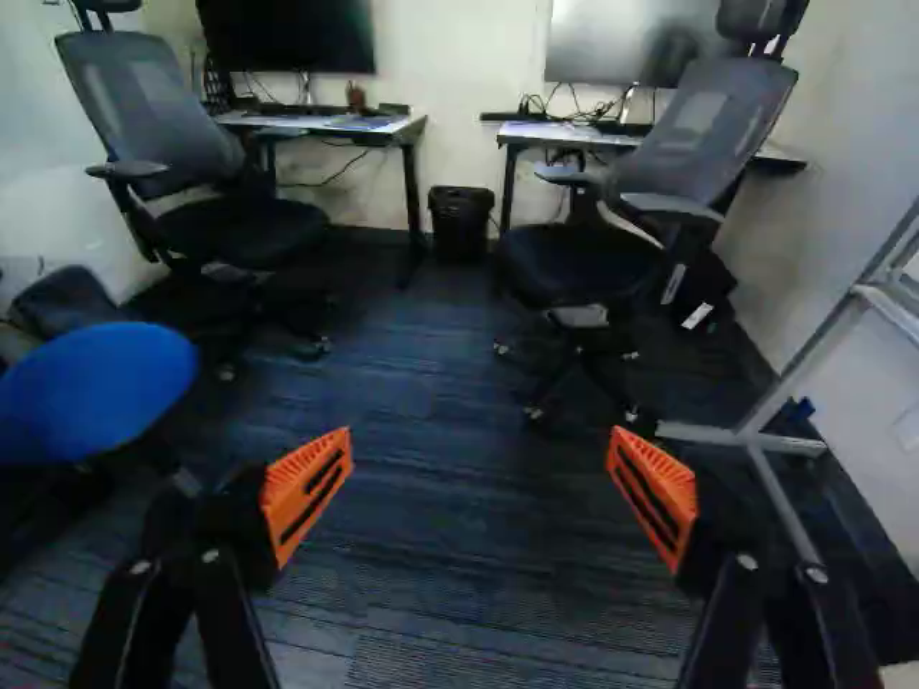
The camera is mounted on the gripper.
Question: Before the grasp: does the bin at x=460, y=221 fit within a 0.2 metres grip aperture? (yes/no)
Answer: no

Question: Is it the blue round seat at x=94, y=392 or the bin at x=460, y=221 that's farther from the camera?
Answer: the bin

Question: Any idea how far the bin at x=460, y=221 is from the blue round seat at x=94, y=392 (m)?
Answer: about 1.72 metres

